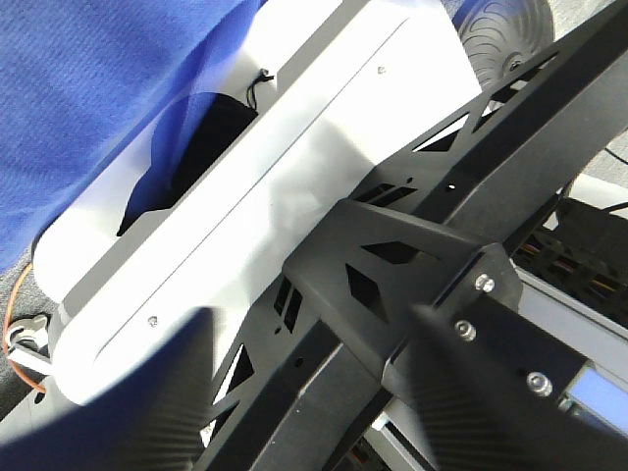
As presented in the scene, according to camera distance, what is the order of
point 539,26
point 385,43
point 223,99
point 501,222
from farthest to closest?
point 539,26 > point 223,99 > point 385,43 > point 501,222

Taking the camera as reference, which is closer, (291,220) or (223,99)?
(291,220)

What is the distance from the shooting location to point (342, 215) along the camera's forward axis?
409 mm

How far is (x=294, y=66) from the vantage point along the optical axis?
15.48 inches

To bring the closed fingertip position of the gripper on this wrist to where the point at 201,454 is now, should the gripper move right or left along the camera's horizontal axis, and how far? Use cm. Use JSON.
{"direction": "left", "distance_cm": 2.3}

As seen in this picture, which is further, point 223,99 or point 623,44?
point 223,99

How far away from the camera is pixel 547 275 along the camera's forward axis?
0.397 metres

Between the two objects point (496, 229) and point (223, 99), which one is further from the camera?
point (223, 99)

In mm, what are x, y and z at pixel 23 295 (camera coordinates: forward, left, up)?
(871, 515, -146)

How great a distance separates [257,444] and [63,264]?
36.5 cm

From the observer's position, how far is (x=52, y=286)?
55.8 cm

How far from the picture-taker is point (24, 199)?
15.4cm

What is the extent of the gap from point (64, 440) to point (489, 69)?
129.6cm

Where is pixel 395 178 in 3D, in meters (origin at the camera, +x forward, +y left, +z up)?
(0.397, -0.069, 0.030)

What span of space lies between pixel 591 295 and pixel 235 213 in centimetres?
27.8

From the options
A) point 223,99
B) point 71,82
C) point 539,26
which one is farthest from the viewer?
point 539,26

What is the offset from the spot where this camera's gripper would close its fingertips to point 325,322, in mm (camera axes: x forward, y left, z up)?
(196, -9, -39)

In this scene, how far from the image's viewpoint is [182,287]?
1.322ft

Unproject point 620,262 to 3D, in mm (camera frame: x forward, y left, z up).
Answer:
(321, -203, -32)

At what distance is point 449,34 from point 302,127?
17.3 centimetres

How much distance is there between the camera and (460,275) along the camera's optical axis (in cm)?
23.2

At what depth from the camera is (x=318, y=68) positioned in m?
0.383

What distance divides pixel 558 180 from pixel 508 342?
0.516ft

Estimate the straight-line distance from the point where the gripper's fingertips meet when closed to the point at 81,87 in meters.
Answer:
0.103

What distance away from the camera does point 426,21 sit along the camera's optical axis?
421 millimetres

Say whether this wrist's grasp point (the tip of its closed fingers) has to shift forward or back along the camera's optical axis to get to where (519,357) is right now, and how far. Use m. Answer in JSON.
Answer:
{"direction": "forward", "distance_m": 0.095}

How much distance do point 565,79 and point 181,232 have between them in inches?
11.49
